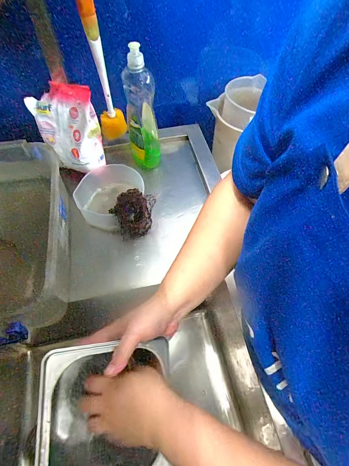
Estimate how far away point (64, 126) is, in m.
0.59
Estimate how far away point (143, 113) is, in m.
0.61
